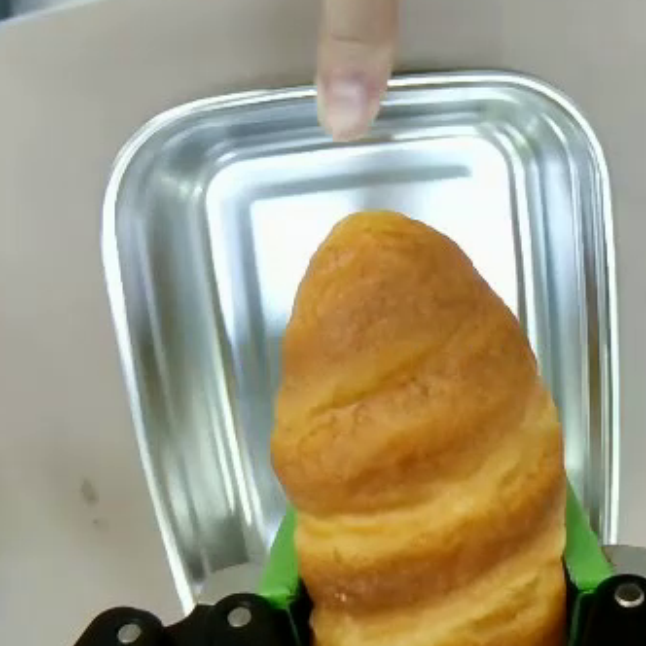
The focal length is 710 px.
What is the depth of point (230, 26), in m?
0.205
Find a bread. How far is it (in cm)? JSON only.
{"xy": [415, 440], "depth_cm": 10.2}
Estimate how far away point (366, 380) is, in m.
0.104
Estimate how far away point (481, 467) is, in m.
0.105
